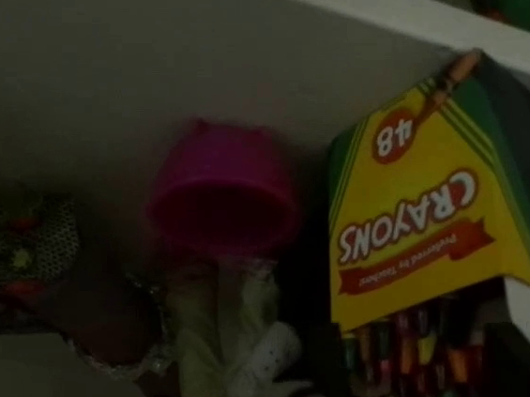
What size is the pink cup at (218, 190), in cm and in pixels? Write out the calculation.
Real size ≈ 5.4 cm
Edges: (154, 180), (296, 202)
Size in pixels = √((296 - 154)² + (202 - 180)²) = 144 px
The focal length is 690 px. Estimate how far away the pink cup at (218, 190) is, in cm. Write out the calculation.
Depth = focal length × real size / size in pixels = 690 × 5.4 / 144 = 25.9 cm
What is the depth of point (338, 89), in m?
0.248
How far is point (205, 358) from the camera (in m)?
0.344
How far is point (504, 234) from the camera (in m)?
0.204
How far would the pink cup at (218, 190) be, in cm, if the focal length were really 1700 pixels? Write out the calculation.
Depth = focal length × real size / size in pixels = 1700 × 5.4 / 144 = 63.8 cm
